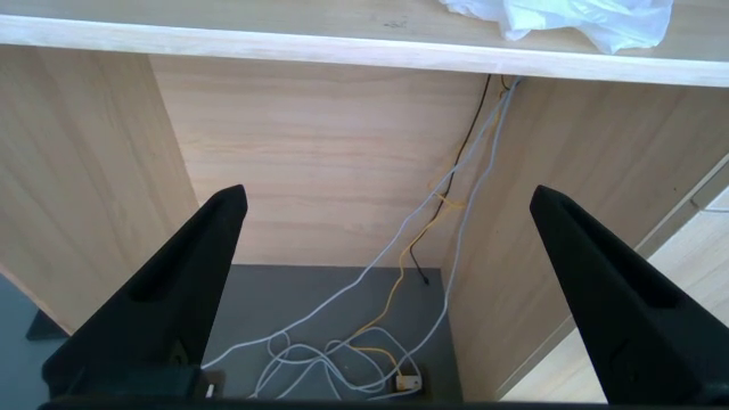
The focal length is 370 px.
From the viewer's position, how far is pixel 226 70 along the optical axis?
0.81 m

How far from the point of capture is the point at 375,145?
0.96 metres

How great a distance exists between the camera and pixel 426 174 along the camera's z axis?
1.03m

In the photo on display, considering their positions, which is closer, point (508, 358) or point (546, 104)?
point (546, 104)

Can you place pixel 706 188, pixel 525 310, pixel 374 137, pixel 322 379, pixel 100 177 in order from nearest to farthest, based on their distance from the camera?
pixel 706 188 < pixel 100 177 < pixel 525 310 < pixel 374 137 < pixel 322 379

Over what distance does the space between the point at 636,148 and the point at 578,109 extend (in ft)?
0.48

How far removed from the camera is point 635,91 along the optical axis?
0.51 meters

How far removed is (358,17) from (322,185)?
31.85 inches

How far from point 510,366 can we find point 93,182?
866 mm

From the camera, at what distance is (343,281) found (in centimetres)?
127.7

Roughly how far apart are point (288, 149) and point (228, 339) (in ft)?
1.98

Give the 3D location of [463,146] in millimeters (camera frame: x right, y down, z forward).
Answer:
(239, -164, 961)

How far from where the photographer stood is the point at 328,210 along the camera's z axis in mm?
1119

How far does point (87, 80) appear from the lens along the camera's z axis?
61.4 cm

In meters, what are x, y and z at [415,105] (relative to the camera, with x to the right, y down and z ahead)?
(0.110, -0.246, 0.884)

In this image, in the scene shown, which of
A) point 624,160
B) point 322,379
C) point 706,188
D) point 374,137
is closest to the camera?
point 706,188

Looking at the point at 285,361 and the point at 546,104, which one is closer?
the point at 546,104

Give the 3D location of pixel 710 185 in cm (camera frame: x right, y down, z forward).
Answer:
(35.2, -2.8, 39.7)

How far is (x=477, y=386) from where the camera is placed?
986 millimetres

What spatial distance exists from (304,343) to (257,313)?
0.583ft

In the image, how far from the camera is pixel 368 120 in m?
0.91

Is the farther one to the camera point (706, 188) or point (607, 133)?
point (607, 133)

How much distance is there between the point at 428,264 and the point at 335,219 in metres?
0.38
